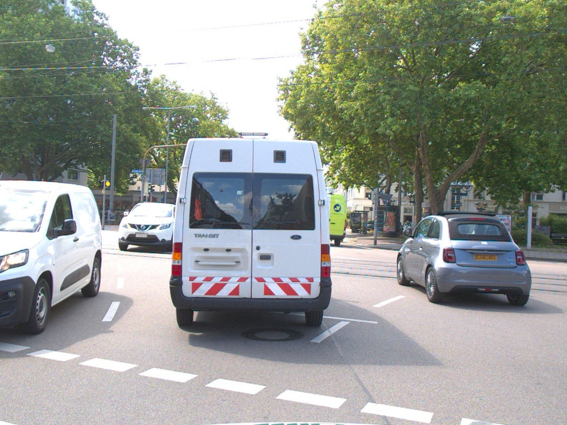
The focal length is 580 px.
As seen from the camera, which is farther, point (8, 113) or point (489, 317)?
point (8, 113)

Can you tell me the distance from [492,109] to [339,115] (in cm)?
1071

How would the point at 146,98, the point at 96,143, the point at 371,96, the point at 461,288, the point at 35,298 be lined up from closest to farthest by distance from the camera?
the point at 35,298 → the point at 461,288 → the point at 371,96 → the point at 96,143 → the point at 146,98

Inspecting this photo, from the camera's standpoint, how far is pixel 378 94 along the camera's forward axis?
32825 millimetres

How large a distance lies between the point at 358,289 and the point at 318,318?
4.17m

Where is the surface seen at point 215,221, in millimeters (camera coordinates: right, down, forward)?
(-1083, 138, 9135)

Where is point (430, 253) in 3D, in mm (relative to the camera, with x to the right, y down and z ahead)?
(2620, 696, 10374)

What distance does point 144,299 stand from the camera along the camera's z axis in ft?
30.9

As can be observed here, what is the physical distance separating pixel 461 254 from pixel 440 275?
0.48 m

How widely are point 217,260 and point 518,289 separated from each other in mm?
5469

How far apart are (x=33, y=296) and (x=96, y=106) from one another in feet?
154

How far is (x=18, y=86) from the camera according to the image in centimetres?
4771

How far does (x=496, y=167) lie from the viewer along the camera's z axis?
141 feet

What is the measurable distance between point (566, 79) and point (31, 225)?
101ft

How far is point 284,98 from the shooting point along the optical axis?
3650 cm

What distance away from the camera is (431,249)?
9.88 metres

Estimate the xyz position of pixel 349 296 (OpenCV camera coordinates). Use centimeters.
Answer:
(118, 143, 1031)

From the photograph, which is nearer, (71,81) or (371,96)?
(371,96)

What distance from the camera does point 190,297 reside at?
664cm

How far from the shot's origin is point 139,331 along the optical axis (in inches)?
278

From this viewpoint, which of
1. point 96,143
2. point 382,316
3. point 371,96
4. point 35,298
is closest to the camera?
point 35,298

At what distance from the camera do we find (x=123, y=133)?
52427 millimetres

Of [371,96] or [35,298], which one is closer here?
[35,298]
